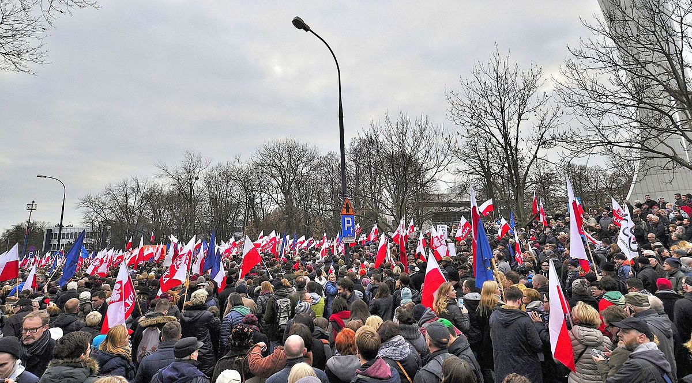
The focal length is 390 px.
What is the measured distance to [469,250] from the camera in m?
16.0

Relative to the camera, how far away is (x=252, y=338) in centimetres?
407

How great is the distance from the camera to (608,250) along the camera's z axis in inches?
453

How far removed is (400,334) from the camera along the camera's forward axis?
156 inches

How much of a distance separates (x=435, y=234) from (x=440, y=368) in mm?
9679

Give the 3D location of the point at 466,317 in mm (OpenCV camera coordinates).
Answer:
(1646, 1720, 5262)

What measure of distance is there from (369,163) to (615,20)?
73.5 ft

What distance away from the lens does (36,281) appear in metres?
12.2

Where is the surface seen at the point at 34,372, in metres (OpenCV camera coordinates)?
(-3.80, 2.21, 4.72)

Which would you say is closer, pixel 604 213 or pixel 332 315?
pixel 332 315

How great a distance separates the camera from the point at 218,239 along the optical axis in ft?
159

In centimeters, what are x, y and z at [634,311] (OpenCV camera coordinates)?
(326, 136, 438)

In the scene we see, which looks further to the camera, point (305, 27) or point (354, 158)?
point (354, 158)

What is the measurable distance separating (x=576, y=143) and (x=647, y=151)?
8.36ft

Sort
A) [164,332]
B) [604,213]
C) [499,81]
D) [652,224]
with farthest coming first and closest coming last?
[499,81], [604,213], [652,224], [164,332]

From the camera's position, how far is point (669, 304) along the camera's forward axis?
223 inches

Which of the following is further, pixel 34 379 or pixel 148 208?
pixel 148 208

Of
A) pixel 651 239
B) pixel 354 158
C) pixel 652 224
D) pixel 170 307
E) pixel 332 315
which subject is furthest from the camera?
pixel 354 158

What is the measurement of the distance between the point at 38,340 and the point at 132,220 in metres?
59.6

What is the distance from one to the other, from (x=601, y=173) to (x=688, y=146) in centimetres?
4341

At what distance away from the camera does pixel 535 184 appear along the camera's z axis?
28.0 metres

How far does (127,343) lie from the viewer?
14.3ft

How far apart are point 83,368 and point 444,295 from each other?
167 inches
